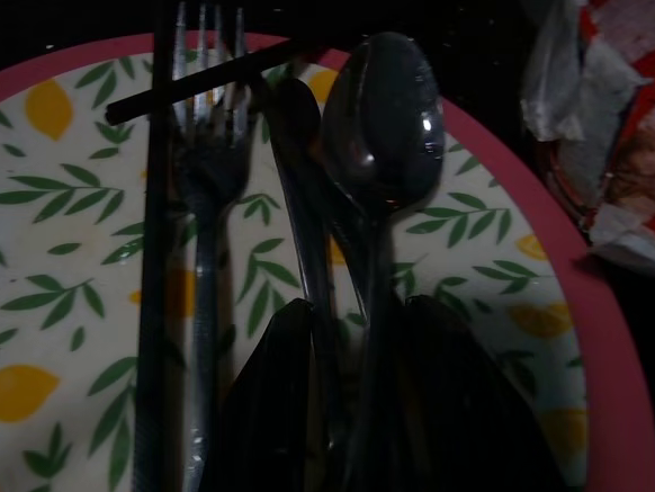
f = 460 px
From the lens, the plate seen at column 47, row 321 is about 11.0 centimeters away.
The depth of the spoon seen at column 383, row 128 is 12.7 centimeters.
From the lens, the fork seen at column 208, row 152 is about 12.8 centimeters away.
Measured from the camera, the thin black stick seen at column 216, row 78 is 13.5 centimeters away.
The Euclidean distance from the thin black stick seen at column 216, row 78 to the fork seen at column 208, row 152 measures 2.4 centimeters.
